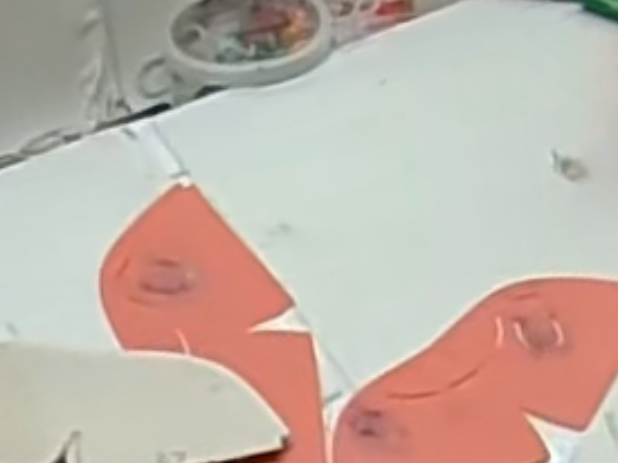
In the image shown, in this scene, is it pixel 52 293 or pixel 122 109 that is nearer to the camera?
pixel 52 293

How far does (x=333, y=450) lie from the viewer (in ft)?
1.716

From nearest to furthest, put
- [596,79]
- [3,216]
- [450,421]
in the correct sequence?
[450,421] < [3,216] < [596,79]

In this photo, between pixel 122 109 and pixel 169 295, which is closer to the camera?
pixel 169 295

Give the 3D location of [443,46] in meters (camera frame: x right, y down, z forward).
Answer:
(0.072, -0.099, 0.732)

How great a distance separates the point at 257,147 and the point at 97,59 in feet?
0.433

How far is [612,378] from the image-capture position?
0.550 meters

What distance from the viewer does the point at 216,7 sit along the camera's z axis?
29.97 inches

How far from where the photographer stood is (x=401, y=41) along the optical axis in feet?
2.409

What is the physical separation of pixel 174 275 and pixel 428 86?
187 mm

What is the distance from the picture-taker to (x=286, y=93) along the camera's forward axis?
699 mm

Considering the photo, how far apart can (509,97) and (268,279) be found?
0.581 ft

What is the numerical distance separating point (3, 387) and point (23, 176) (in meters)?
0.136

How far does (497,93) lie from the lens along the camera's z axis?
0.698m

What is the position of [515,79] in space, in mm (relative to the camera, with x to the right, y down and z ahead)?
(107, -78, 705)

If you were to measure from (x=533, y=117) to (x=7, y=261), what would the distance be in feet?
0.863

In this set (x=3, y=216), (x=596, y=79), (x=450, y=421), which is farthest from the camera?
(x=596, y=79)

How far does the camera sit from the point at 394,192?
64.7cm

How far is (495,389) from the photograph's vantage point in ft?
1.799

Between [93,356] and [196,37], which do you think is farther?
[196,37]

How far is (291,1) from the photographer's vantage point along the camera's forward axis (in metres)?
0.766

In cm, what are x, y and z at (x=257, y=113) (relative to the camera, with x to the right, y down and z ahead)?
(-2.6, -5.9, 68.4)
